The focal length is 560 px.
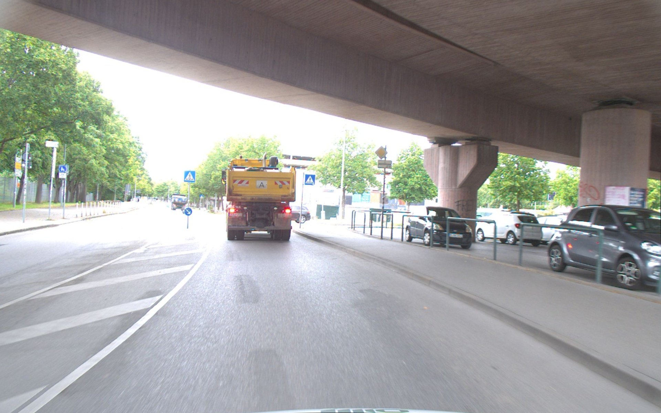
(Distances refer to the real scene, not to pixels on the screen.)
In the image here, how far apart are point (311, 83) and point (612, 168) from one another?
1045cm

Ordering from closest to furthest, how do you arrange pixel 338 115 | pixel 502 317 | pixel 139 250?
pixel 502 317, pixel 139 250, pixel 338 115

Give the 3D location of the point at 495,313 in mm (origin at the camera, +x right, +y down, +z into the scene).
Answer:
(2210, 1455, 7701)

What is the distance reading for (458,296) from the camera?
9135 millimetres

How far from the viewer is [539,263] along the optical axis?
1460 centimetres

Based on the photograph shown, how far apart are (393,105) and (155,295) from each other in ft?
52.3

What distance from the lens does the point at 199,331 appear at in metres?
6.58

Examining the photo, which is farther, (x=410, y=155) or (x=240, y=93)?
(x=410, y=155)

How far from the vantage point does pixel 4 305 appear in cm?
801

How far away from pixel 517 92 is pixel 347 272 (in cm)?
1734

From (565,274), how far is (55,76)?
26577mm

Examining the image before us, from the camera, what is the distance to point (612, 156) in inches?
680

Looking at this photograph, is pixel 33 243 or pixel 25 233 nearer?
pixel 33 243

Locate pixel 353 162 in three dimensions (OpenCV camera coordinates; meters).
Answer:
(2.00, -4.33, 61.97)

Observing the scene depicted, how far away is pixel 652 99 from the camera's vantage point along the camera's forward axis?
17438mm

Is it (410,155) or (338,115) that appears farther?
(410,155)

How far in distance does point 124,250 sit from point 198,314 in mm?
9792

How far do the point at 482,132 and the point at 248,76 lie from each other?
12.6 m

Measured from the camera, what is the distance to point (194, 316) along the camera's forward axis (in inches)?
290

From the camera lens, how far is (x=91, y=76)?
1462 inches

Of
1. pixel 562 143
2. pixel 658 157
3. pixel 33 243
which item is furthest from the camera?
pixel 658 157

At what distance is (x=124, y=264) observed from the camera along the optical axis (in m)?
13.1

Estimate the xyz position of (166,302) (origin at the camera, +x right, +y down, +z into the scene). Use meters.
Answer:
(-2.56, 1.43, 8.40)
